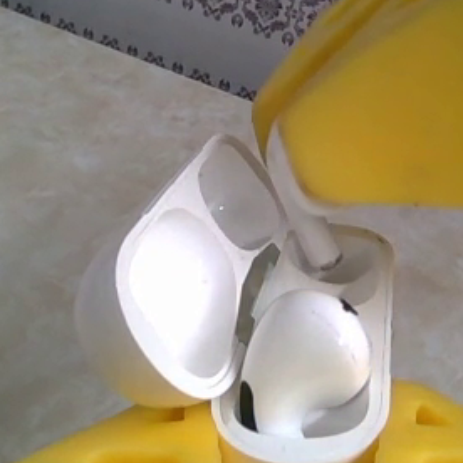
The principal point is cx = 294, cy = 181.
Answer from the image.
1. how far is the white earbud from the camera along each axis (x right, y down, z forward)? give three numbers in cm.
(0.1, 1.9, 7.5)
